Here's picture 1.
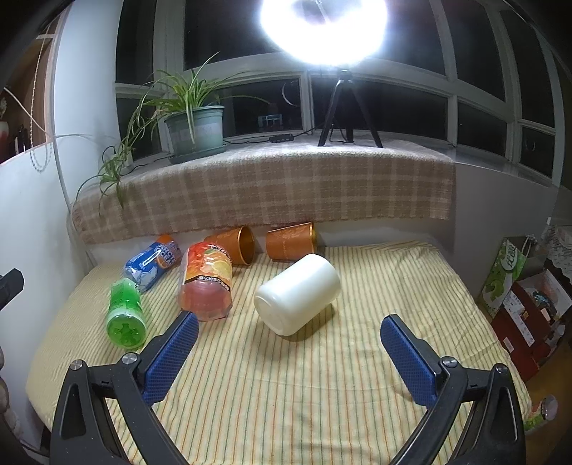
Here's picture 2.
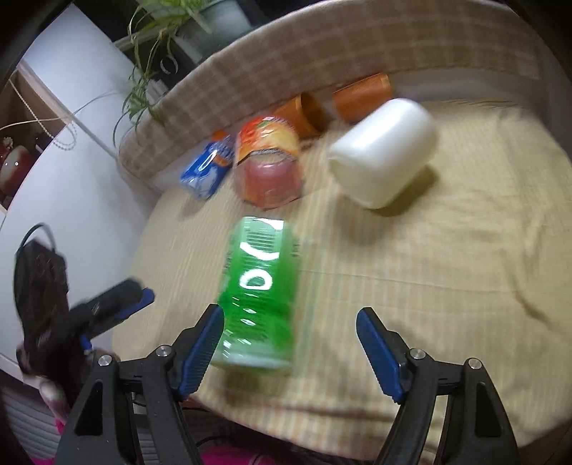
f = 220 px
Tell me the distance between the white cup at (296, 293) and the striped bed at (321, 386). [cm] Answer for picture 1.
11.0cm
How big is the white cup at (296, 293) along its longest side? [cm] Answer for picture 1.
11.2cm
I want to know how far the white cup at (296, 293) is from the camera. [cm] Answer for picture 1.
24.5cm
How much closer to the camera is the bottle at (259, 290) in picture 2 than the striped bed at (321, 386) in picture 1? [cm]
4.7cm
